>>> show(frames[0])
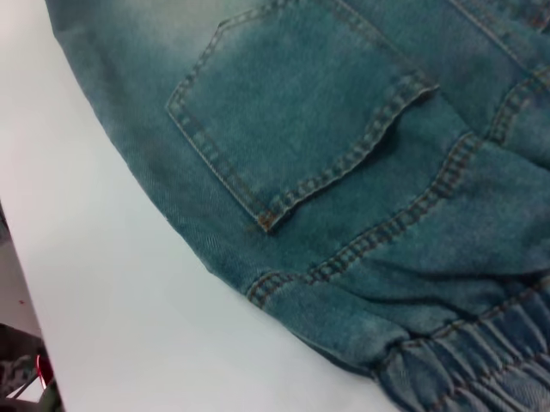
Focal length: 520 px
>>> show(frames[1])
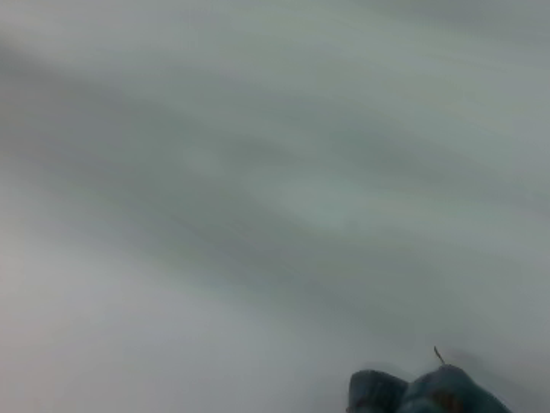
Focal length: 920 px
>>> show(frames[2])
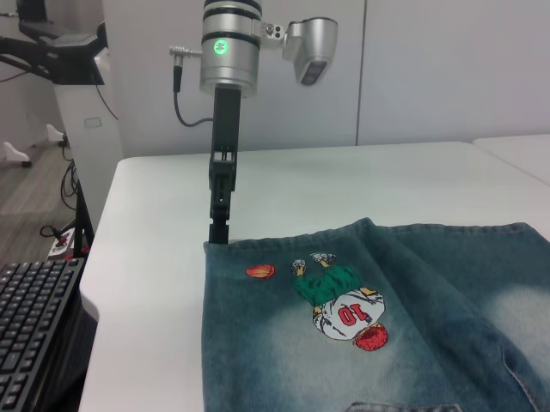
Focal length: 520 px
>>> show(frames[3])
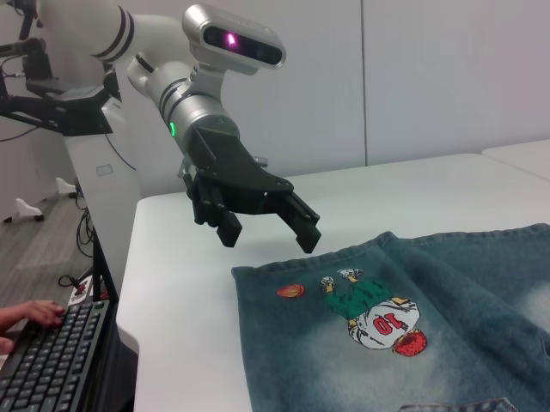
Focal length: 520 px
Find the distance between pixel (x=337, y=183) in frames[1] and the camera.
39.1 cm
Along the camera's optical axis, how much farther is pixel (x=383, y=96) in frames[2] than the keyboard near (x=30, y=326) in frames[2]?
15.5 cm
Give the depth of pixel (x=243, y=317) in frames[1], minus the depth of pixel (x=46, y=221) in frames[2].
-194.0 cm
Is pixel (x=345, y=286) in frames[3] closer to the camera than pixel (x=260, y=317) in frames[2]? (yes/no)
no
